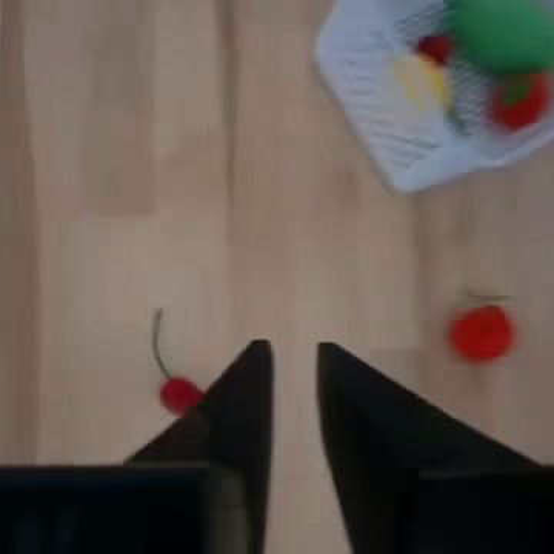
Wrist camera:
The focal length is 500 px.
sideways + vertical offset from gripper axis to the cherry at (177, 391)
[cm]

left by 5.2 centimetres, down by 10.1 centimetres

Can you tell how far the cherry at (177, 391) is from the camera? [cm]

around 28.5 centimetres

